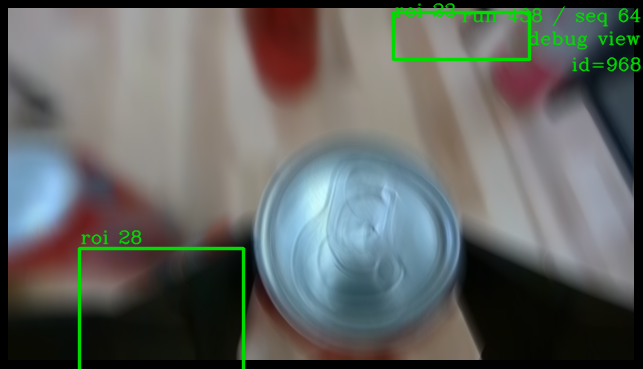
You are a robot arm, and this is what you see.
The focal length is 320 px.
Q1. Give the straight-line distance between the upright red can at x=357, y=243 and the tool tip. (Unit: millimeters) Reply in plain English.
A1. Something like 22 millimeters.

